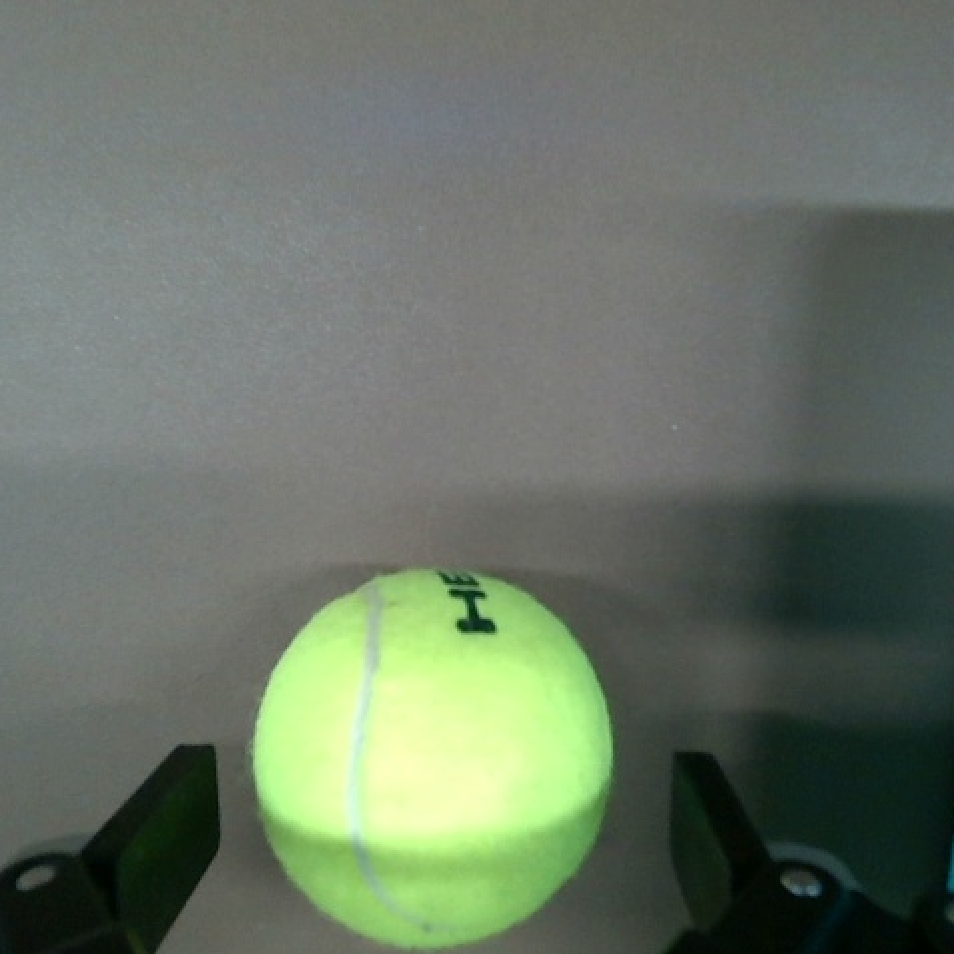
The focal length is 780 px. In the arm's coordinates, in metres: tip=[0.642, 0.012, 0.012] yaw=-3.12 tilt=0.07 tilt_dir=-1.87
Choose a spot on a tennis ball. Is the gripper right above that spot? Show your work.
Tennis ball: at (431, 742)
Spot straight below the gripper: (451, 766)
Gap right in the picture ≈ -0.001 m
Gap up in the picture ≈ 0.024 m
Picture right, in the arm's axes = (cos(yaw), sin(yaw)) = (cos(-3.12), sin(-3.12)) = (-1.000, -0.022)
Picture up, in the arm's axes = (-sin(yaw), cos(yaw)) = (0.022, -1.000)
Move = gap right · picture right + gap up · picture up = -0.001 · (-1.000, -0.022) + 0.024 · (0.022, -1.000) = (0.002, -0.024) m
Goal = tip + move = (0.642, 0.012) + (0.002, -0.024) = (0.644, -0.012) m
Distance to move = √(0.002² + (-0.024)²) = 0.024 m
Lined up (within 0.02 m)? 0.024 ≥ 0.02, so no
